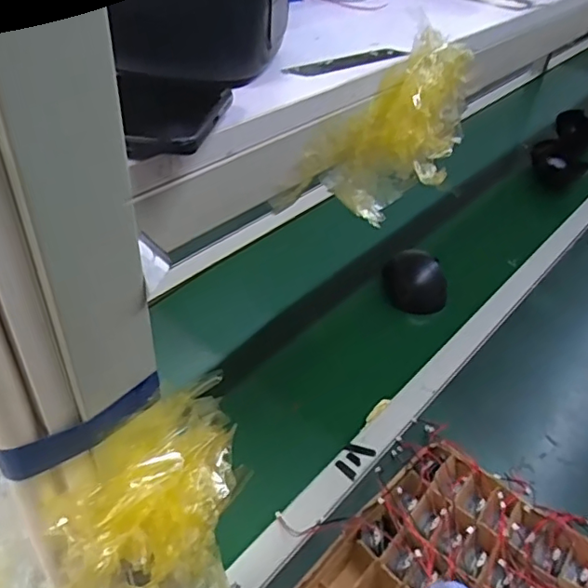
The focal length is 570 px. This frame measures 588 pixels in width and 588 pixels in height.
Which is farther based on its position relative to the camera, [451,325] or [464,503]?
[451,325]

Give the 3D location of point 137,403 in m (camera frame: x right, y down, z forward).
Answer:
(-0.075, 0.053, 0.276)

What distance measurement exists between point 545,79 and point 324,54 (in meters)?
1.883

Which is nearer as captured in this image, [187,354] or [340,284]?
[187,354]

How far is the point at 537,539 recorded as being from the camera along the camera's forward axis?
2.103 ft

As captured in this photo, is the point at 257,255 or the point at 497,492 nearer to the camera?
the point at 497,492

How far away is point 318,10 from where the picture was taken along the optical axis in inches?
18.88

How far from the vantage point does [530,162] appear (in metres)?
1.393

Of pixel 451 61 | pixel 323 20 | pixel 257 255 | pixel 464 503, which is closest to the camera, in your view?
pixel 451 61

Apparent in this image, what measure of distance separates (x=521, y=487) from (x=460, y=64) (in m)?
0.551

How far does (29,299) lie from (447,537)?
1.840ft

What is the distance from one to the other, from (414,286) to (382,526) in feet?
1.531

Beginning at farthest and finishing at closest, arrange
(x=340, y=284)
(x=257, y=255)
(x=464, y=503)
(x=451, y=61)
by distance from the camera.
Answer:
(x=257, y=255), (x=340, y=284), (x=464, y=503), (x=451, y=61)

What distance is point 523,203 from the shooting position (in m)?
1.424

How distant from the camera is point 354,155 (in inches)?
15.10

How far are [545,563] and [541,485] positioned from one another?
0.522 feet

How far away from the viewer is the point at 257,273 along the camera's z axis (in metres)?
1.061

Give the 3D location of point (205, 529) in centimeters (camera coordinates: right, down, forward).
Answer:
(-4.5, 11.9, 28.9)

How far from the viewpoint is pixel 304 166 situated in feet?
1.179

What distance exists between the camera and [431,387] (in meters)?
0.845

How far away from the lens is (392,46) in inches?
16.36

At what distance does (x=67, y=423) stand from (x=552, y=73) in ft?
7.045

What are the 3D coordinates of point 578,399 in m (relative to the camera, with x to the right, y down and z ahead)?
(0.438, 0.163, 0.885)
